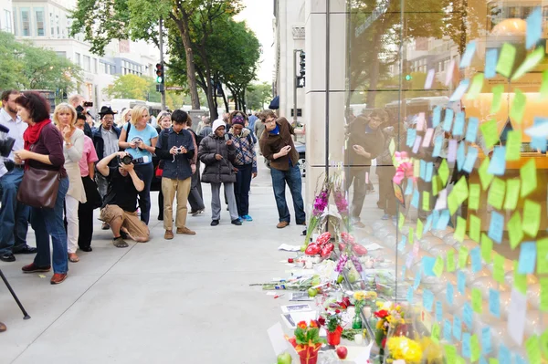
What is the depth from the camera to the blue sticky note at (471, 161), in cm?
254.3
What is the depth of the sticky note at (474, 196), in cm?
250.8
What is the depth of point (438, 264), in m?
2.988
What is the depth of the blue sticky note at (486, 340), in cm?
242.6
